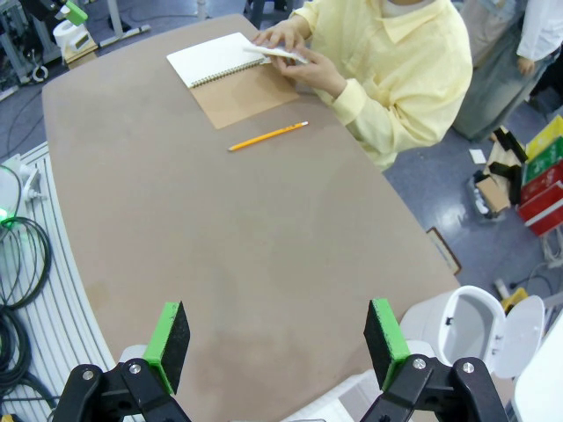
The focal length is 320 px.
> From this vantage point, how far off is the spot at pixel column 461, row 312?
18.2 inches
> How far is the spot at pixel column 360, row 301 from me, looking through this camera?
20.2 inches
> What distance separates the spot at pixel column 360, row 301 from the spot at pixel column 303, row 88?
18.9 inches
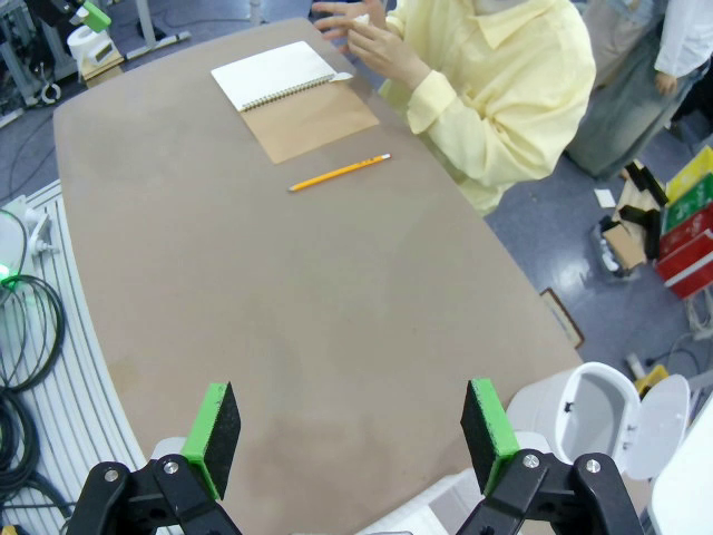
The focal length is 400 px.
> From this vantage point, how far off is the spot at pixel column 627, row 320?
65.5 inches
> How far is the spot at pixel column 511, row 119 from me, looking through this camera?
22.9 inches
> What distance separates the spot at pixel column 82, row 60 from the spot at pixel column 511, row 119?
72.8 inches
